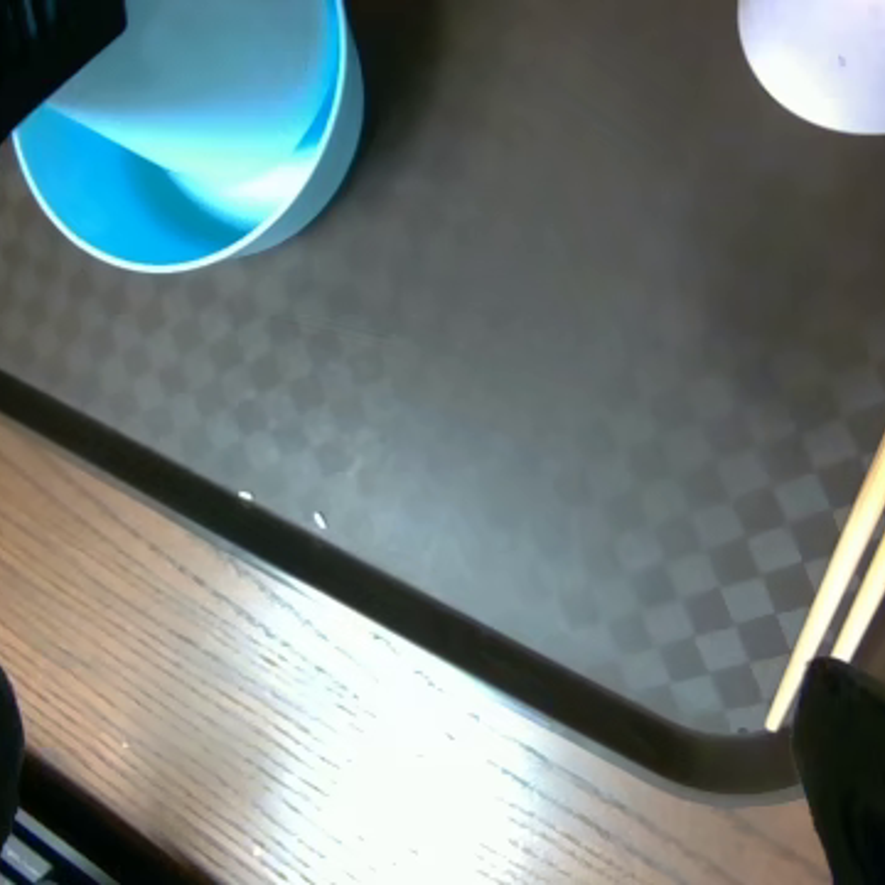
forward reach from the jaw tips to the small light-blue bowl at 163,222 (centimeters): 21
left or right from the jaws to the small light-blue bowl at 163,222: left
